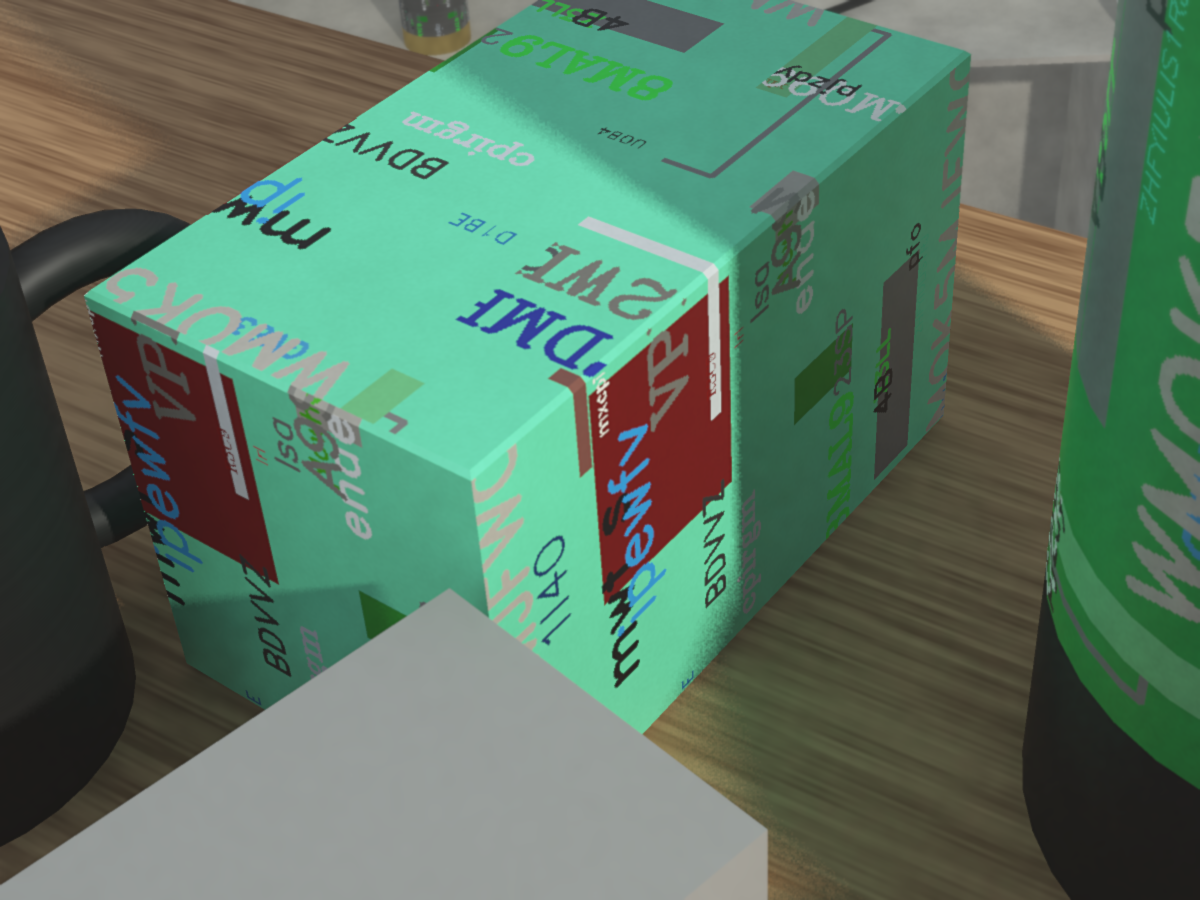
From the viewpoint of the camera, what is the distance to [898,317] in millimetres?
320

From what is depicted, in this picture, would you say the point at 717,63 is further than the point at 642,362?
Yes

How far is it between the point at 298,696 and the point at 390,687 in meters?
0.011

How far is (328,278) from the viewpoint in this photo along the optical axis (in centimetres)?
26.6

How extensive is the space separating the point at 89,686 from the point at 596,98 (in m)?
0.119

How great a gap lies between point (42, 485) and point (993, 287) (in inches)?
7.71

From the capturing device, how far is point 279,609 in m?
0.284

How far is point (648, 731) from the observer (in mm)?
300

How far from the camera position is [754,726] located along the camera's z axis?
29.9cm

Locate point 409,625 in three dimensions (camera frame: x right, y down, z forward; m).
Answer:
(-0.023, 0.022, 0.238)

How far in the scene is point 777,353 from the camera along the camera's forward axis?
0.945ft

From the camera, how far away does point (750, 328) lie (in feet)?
0.912

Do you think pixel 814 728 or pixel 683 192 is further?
pixel 814 728

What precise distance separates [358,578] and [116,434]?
117mm

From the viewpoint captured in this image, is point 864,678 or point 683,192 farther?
point 864,678

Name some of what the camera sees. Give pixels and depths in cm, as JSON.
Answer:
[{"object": "mug", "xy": [57, 535], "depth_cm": 27.7}]

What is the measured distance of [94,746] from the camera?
297mm

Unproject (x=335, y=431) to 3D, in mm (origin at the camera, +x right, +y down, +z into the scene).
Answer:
(-34, -2, 246)
